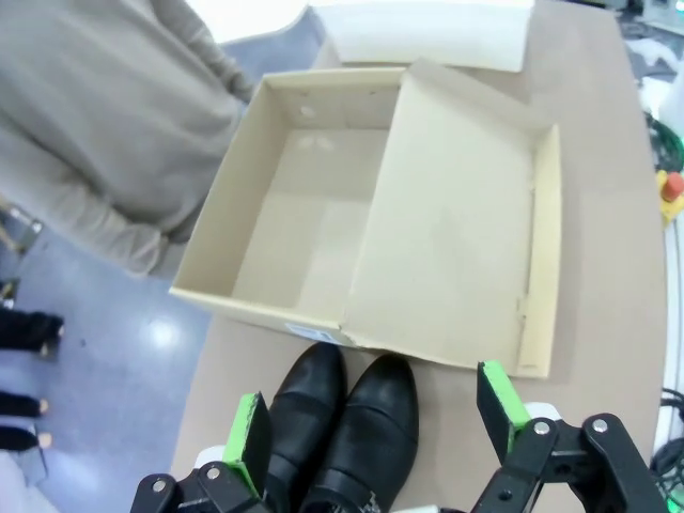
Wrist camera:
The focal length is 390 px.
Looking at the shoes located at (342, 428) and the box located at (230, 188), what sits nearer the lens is the shoes.
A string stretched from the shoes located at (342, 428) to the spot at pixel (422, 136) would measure 33.1 centimeters.
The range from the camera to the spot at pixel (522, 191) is 46.1 centimeters.
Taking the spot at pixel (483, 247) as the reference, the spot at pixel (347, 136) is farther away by 17.4 centimeters.
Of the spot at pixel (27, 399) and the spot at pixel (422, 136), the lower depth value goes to the spot at pixel (422, 136).
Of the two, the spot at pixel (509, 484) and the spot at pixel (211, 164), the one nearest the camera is the spot at pixel (509, 484).
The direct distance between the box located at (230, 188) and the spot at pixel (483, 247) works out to 32.5 centimeters.
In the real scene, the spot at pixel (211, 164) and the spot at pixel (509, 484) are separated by 66.4 centimeters, point to point.
